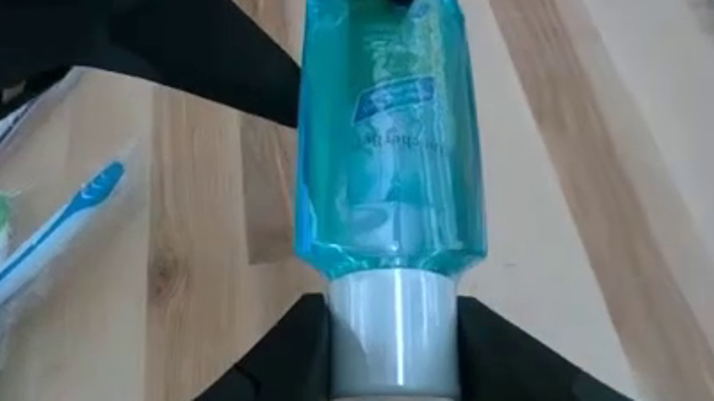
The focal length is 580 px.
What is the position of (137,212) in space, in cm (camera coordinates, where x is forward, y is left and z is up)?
(25.4, 9.8, -0.6)

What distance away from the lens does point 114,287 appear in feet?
0.776

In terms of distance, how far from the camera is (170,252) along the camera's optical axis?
24.2 cm

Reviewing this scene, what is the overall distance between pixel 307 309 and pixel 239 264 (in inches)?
5.69

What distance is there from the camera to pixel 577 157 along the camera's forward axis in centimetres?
24.5

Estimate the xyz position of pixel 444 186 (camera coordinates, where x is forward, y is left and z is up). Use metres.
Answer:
(0.103, -0.015, 0.002)

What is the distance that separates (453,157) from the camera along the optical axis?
0.107 metres

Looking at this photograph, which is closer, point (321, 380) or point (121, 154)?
point (321, 380)

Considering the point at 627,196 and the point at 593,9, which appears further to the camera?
the point at 593,9

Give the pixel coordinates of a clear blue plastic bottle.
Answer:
(392, 130)

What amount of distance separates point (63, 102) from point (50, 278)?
0.102m

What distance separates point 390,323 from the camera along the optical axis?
8.8 centimetres

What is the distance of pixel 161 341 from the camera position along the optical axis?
0.222 metres

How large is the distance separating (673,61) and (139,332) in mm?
259

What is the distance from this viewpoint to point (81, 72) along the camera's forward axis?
1.000 ft

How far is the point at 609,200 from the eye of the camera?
23.3 centimetres

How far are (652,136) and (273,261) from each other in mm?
167
